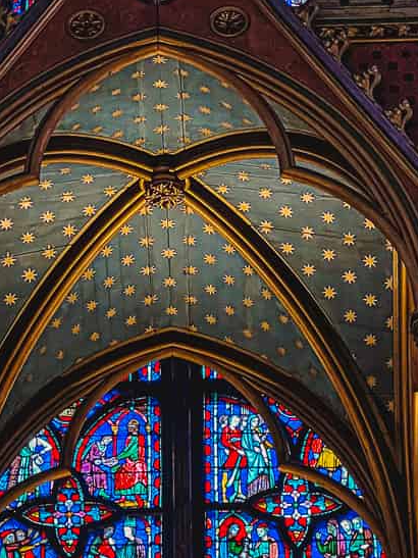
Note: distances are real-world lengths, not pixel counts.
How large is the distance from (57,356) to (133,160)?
58.2 inches

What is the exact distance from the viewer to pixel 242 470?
1630cm

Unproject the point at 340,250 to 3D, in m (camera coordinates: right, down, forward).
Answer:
(0.76, -0.17, 15.10)

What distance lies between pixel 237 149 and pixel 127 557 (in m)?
2.88

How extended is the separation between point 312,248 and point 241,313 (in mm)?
710

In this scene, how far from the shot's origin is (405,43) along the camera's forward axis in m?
14.1

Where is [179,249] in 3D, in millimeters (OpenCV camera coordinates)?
(-174, -177, 15471)

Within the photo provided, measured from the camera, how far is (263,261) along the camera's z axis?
598 inches

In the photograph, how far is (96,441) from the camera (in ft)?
53.8

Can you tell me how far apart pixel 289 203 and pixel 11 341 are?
71.3 inches

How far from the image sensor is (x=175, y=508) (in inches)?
632

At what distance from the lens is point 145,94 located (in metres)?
14.5

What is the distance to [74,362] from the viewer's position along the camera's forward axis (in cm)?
1555

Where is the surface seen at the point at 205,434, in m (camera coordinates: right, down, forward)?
(-0.02, 0.98, 16.41)

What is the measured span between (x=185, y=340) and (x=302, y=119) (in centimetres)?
231

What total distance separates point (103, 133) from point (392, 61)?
173 cm

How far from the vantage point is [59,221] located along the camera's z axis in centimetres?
1511

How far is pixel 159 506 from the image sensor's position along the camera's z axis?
52.8 ft
